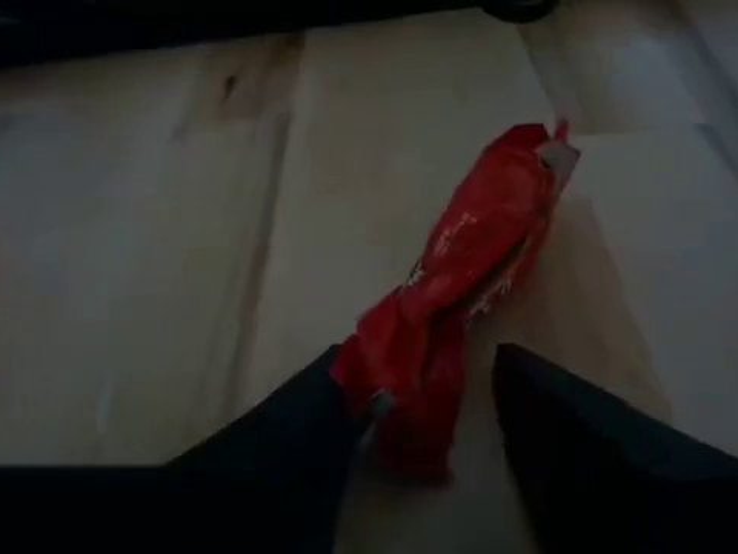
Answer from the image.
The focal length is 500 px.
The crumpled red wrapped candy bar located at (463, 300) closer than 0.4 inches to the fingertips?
no

